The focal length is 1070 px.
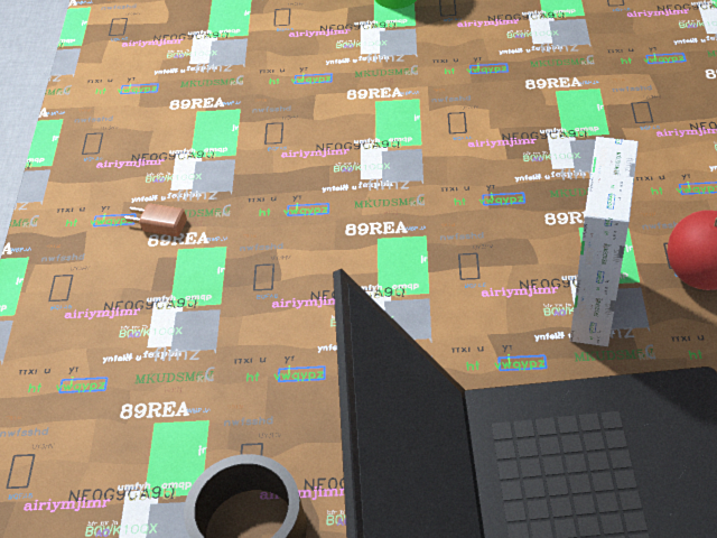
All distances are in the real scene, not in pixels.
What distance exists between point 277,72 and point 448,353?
44.4 cm

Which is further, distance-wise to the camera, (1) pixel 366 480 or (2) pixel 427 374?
(2) pixel 427 374

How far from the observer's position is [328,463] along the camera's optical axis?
3.054 ft

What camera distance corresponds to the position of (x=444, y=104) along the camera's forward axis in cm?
120.0

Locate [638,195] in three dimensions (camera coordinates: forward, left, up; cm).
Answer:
(109.2, -28.7, 7.5)

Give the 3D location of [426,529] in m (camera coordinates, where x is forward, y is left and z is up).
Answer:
(0.767, -0.049, -0.187)

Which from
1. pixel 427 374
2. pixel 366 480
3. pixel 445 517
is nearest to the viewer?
pixel 366 480

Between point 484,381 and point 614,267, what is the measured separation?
164mm

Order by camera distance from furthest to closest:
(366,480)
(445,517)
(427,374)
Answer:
(427,374) → (445,517) → (366,480)

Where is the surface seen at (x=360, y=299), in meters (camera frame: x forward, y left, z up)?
(0.817, -0.001, -0.023)

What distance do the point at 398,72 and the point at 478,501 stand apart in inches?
21.82

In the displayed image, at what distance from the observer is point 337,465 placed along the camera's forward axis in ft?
3.047

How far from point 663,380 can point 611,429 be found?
0.071m

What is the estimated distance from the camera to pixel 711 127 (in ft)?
3.752

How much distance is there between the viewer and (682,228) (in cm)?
98.4

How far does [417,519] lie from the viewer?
760 mm

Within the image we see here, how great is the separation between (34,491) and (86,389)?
10.6 centimetres

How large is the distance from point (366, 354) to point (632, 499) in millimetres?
264

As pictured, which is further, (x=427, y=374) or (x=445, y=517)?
(x=427, y=374)

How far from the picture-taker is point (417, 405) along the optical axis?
0.840m

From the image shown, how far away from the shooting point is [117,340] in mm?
1034

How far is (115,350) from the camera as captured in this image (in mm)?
1026

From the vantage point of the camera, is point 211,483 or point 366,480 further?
point 211,483
